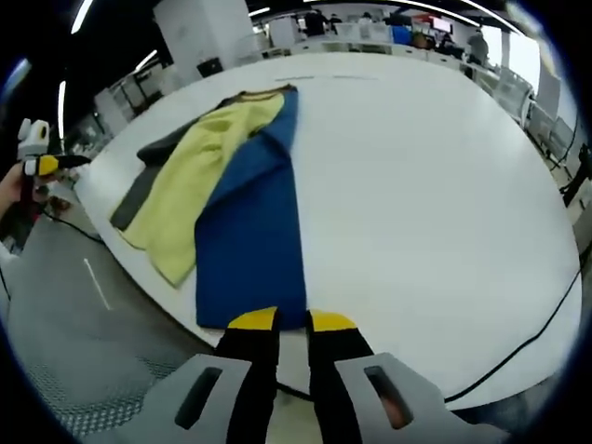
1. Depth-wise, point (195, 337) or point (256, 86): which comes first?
point (195, 337)
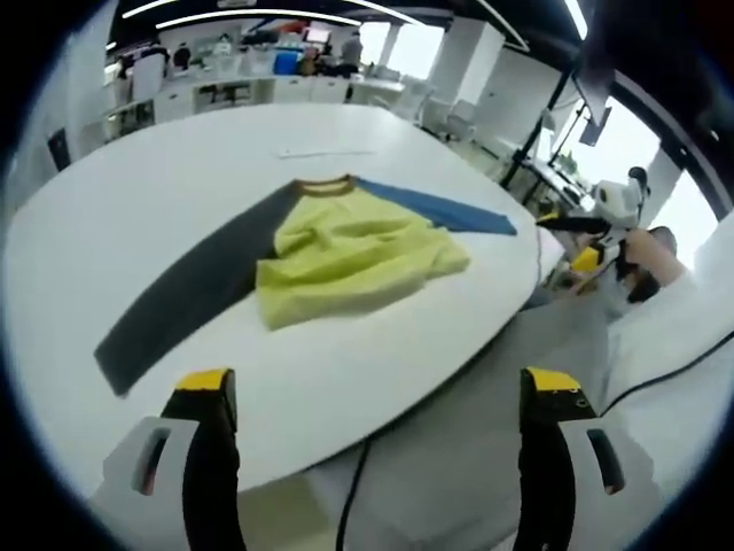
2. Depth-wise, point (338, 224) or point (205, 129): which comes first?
point (338, 224)
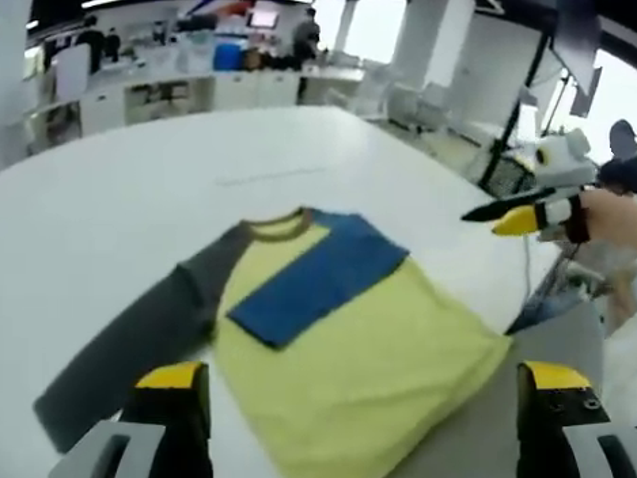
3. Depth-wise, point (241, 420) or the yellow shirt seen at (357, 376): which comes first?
point (241, 420)
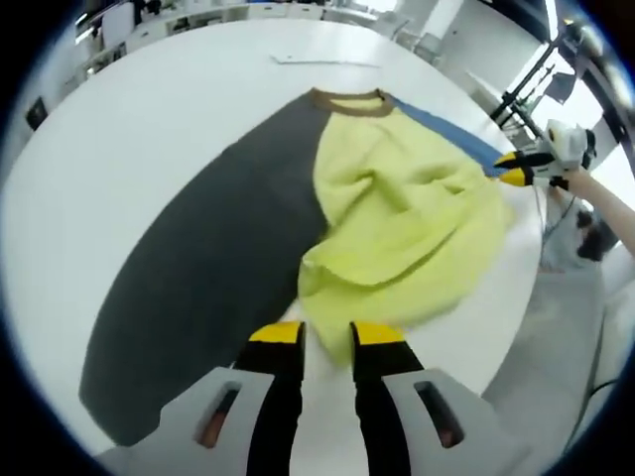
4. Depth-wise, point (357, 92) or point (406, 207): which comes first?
point (406, 207)
